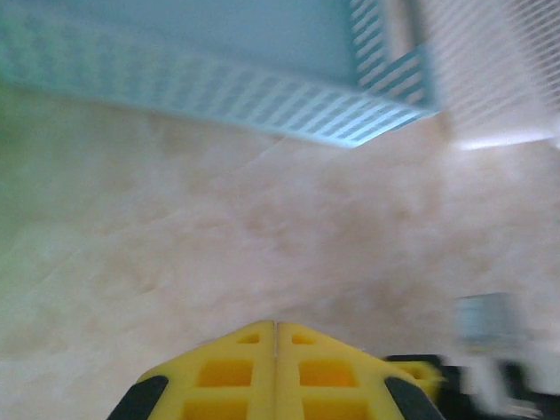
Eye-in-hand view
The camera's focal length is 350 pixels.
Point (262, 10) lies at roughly 30.7 centimeters from the camera.
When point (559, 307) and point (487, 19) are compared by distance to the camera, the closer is point (487, 19).
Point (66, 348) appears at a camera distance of 19.2 centimeters.
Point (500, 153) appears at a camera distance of 42.4 centimeters.
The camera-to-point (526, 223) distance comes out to 41.5 centimeters.
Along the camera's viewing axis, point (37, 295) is 19.2 centimeters out.
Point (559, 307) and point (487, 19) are 32.8 centimeters apart.
